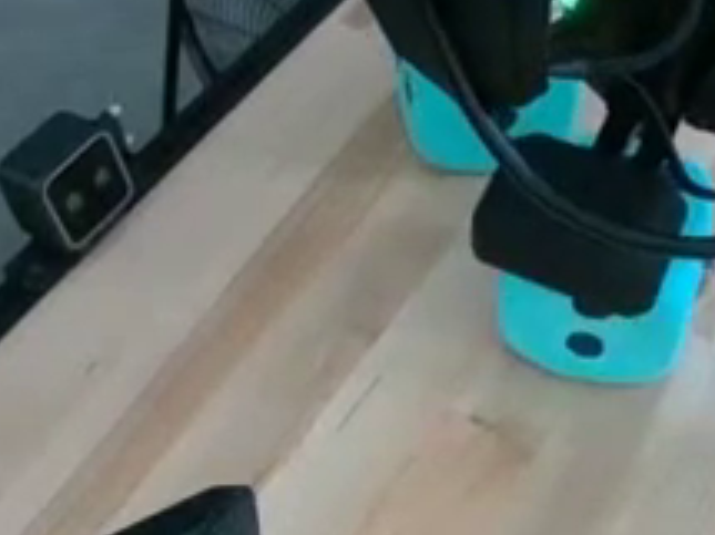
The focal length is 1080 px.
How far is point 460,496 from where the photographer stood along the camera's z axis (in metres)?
0.449

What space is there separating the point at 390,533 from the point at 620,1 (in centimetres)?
24.3

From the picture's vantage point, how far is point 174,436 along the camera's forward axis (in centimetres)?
47.5

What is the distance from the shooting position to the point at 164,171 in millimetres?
567

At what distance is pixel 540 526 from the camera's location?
0.437m

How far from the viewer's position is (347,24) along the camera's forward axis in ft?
2.061

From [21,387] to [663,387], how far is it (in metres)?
0.279

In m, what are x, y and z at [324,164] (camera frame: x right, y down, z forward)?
(-0.014, -0.051, 0.565)

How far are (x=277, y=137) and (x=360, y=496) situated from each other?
0.207 meters

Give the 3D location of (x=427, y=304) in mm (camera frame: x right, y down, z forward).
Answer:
(34, 17, 509)

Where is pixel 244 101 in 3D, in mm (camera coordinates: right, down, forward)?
(-55, -85, 593)

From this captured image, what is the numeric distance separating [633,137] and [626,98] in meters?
0.013

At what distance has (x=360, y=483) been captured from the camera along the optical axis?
1.495ft

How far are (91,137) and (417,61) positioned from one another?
264 mm

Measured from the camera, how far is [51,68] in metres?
1.894

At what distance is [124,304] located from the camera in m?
0.519

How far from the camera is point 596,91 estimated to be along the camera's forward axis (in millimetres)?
355

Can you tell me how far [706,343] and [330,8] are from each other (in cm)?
29.4
